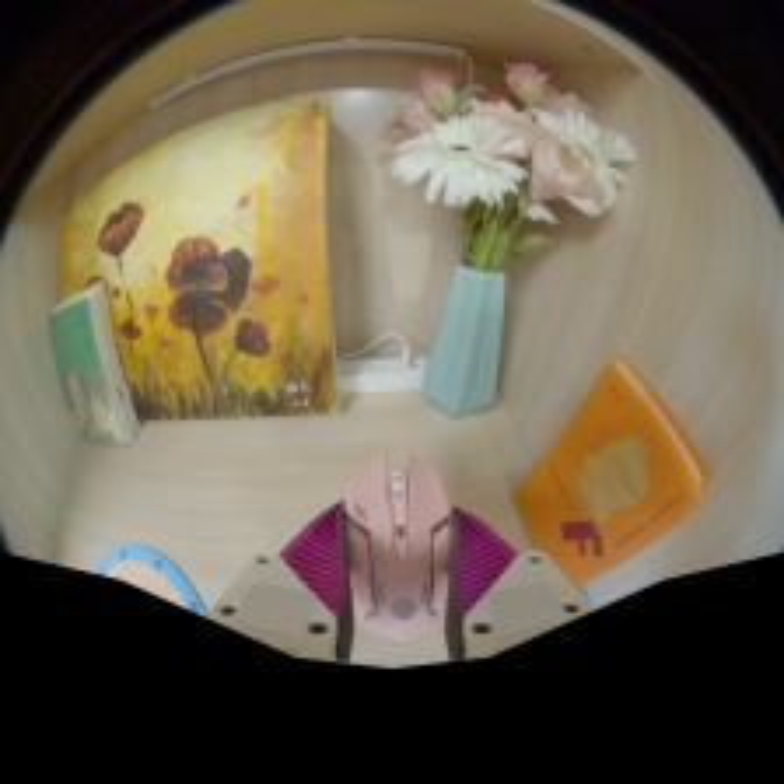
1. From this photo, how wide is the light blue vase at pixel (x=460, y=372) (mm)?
70 millimetres
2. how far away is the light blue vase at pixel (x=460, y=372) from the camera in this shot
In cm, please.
33.1 centimetres
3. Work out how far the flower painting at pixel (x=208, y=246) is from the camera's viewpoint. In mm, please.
263 millimetres
